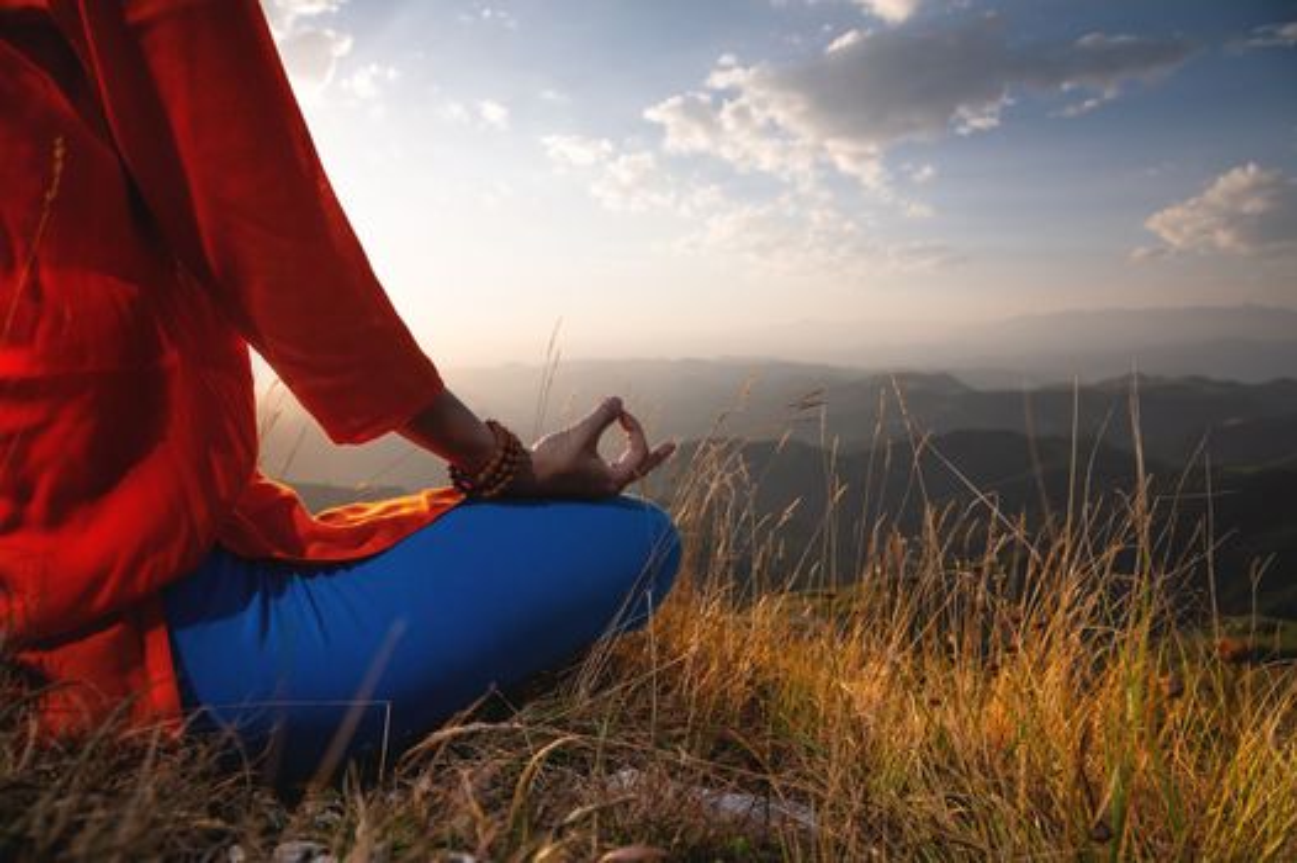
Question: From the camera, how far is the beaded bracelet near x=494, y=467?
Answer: 0.954 metres

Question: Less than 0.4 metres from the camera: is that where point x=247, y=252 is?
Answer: No

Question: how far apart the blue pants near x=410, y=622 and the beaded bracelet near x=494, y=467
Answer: 0.170 metres

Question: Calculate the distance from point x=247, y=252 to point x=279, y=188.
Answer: 0.054 metres

